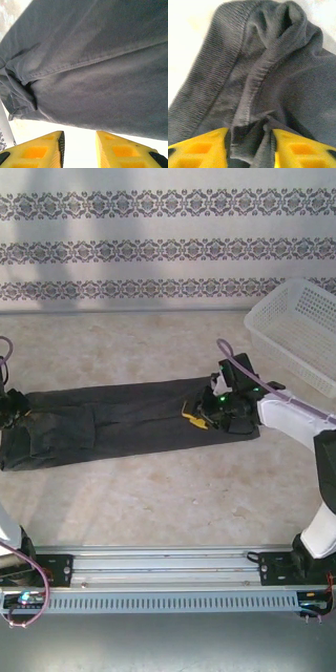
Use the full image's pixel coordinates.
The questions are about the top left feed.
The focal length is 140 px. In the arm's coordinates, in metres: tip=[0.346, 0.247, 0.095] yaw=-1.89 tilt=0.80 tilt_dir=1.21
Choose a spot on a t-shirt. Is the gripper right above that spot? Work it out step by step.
T-shirt: at (106, 70)
Spot straight below the gripper: (135, 96)
Gap right in the image ≈ -0.038 m
Gap up in the image ≈ 0.021 m
Image right, in the arm's axes = (cos(yaw), sin(yaw)) = (cos(-1.89), sin(-1.89)) = (-0.314, -0.949)
Image up, in the arm's axes = (-sin(yaw), cos(yaw)) = (0.949, -0.314)
Move = gap right · image right + gap up · image up = -0.038 · (-0.314, -0.949) + 0.021 · (0.949, -0.314) = (0.032, 0.029) m
New position = tip + move = (0.346, 0.247) + (0.032, 0.029) = (0.378, 0.276) m
Length of the move = √(0.032² + 0.029²) = 0.043 m
Lined up (within 0.02 m)? 0.043 ≥ 0.02, so no
